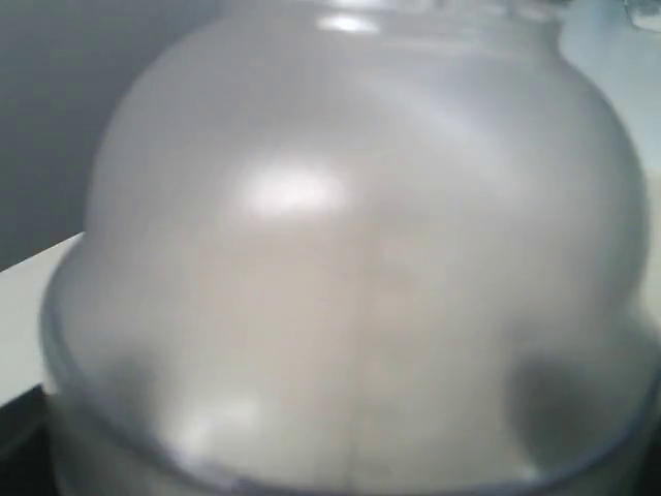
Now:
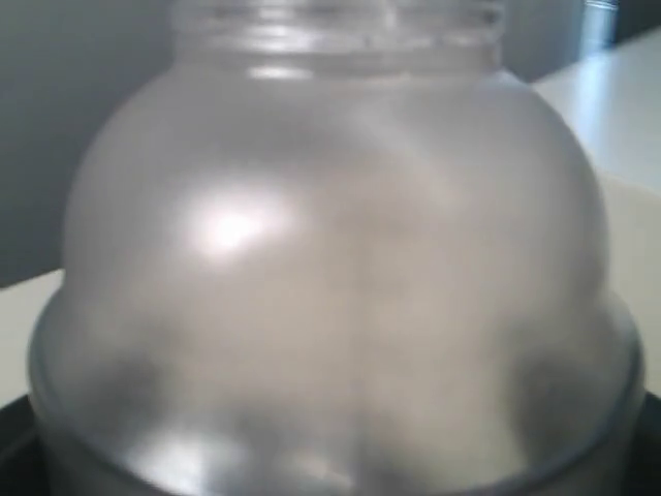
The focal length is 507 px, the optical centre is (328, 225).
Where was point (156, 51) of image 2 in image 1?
out of view
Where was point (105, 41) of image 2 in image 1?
out of view
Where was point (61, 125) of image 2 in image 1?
out of view
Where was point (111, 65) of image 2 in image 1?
out of view
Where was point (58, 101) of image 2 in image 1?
out of view
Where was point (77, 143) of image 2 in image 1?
out of view
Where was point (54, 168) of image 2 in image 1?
out of view
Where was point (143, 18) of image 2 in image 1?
out of view
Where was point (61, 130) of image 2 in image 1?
out of view
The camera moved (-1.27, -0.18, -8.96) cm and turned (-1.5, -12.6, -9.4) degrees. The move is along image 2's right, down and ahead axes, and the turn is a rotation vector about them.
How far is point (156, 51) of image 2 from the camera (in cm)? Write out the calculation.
In image 1: out of view, so can't triangulate
Depth ≈ 84.4 cm
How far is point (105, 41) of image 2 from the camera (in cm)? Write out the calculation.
In image 1: out of view, so can't triangulate
Depth ≈ 79.1 cm
